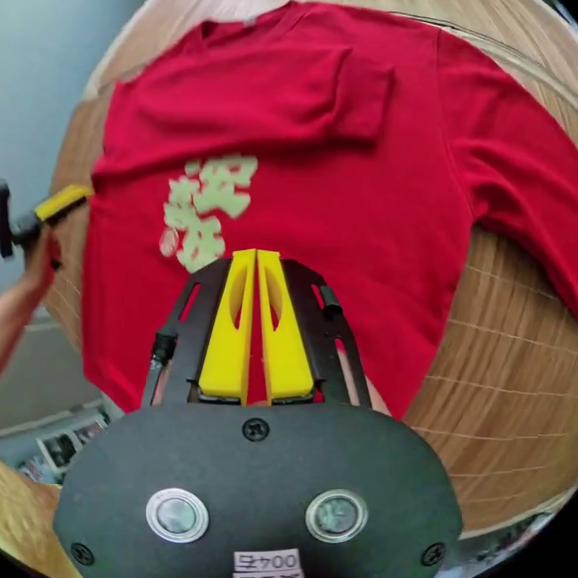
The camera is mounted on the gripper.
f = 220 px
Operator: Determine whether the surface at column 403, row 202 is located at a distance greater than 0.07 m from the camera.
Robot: yep
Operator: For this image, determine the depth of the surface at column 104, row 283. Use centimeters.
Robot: approximately 30.9 cm
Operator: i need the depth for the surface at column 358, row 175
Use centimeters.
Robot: approximately 18.1 cm
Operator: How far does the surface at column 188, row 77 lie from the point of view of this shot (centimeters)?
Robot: approximately 20.9 cm
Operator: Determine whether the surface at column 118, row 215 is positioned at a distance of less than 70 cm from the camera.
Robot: yep
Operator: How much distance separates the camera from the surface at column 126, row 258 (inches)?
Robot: approximately 11.1 in
